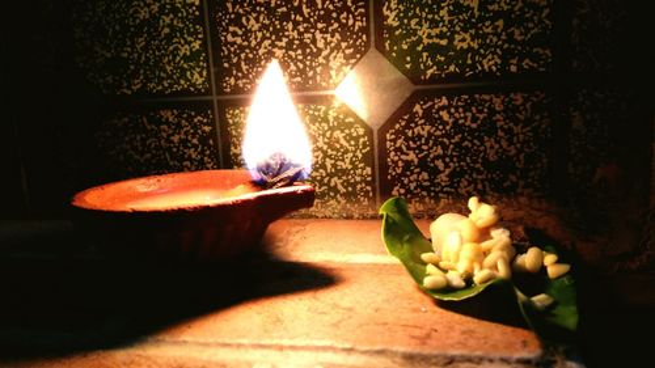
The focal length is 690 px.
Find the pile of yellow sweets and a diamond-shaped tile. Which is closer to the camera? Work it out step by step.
Pile of yellow sweets: pixel (481, 252), depth ~ 21.7 cm
Diamond-shaped tile: pixel (374, 89), depth ~ 30.1 cm
Compare the depths: 21.7 < 30.1
Closer: pile of yellow sweets
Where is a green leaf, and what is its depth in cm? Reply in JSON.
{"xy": [535, 317], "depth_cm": 19.9}
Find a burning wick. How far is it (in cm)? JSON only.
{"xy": [275, 135], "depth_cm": 26.7}
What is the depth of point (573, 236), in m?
0.285
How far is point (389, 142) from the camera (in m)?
0.304
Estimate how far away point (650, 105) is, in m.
0.273
